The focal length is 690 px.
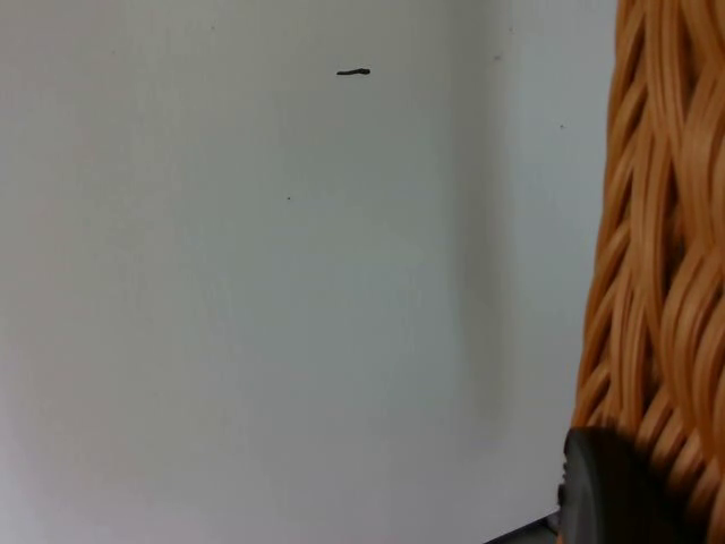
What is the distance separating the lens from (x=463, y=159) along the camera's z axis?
1.008 feet

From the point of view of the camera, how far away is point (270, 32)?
0.27m

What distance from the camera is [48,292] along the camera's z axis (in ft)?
0.83

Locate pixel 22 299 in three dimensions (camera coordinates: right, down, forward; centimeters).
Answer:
(-12.3, 0.5, 25.0)

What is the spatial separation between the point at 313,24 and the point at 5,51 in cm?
10.9

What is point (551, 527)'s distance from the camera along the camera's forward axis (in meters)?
0.37

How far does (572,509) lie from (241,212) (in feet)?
0.63

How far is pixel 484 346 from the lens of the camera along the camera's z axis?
33.1 centimetres

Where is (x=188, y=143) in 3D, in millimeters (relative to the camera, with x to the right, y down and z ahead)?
(-67, -53, 261)

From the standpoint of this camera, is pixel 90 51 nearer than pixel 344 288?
Yes

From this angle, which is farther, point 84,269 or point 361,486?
point 361,486

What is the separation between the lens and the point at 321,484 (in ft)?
1.02

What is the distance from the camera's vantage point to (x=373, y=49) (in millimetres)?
281

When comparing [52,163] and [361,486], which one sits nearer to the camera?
[52,163]

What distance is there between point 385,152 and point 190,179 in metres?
0.08

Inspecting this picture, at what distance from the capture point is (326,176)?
285 mm

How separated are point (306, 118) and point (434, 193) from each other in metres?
0.07

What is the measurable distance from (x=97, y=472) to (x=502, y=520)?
19.8 cm

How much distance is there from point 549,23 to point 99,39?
0.19 m

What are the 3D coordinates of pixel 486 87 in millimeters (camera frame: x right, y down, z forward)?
(52, -86, 304)

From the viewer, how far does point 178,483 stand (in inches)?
11.27
